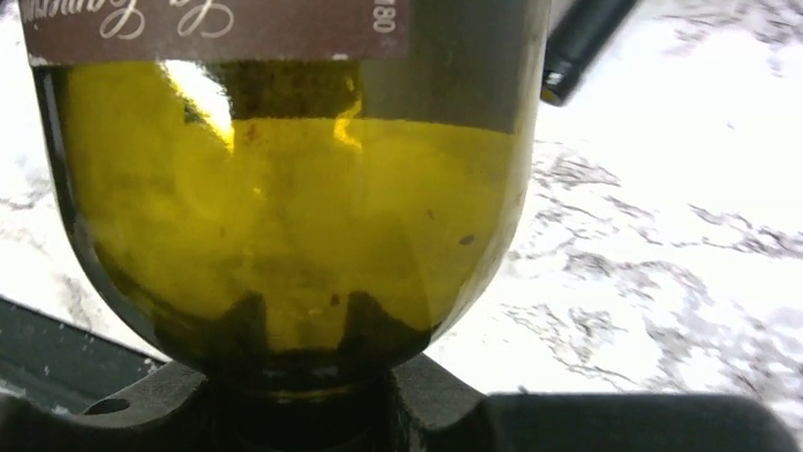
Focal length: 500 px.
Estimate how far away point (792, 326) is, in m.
0.29
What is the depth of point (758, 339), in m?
0.29
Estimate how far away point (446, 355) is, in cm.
31.8
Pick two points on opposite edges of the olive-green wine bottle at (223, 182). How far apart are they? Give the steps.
Real span ~ 8.0 cm
Edge pixels: (57, 182), (525, 182)
Span in pixels = 525 - 57 = 468 px
